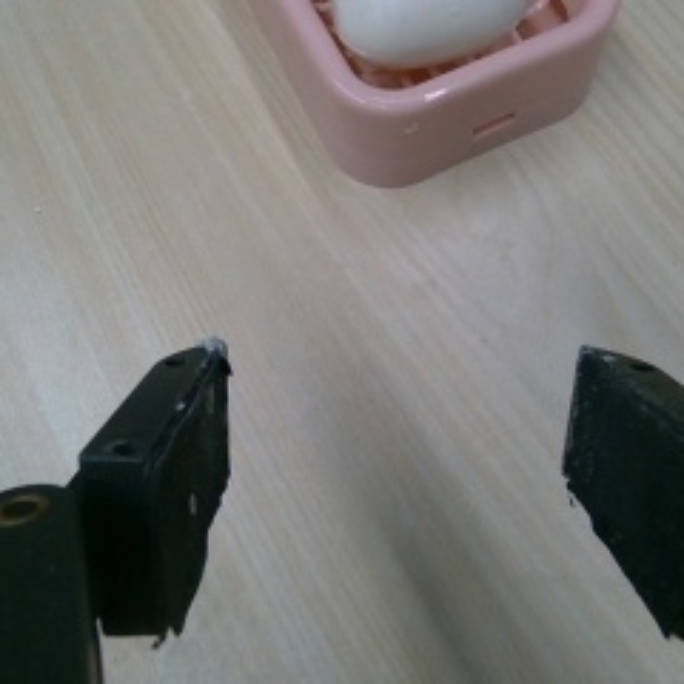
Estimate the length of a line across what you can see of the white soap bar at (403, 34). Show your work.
Actual size ≈ 4.2 cm
Edges: (340, 34), (503, 34)
Apparent size = 503 − 340 = 163 px
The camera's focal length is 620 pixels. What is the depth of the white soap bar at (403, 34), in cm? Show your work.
Distance from the camera = focal length × actual size ÷ apparent size = 620 × 4.2 ÷ 163 = 16.0 cm
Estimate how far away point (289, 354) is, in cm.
17.3
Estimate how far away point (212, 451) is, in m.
0.089
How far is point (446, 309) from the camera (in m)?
0.174
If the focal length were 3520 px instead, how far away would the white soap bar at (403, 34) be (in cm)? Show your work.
Distance from the camera = focal length × actual size ÷ apparent size = 3520 × 4.2 ÷ 163 = 90.7 cm
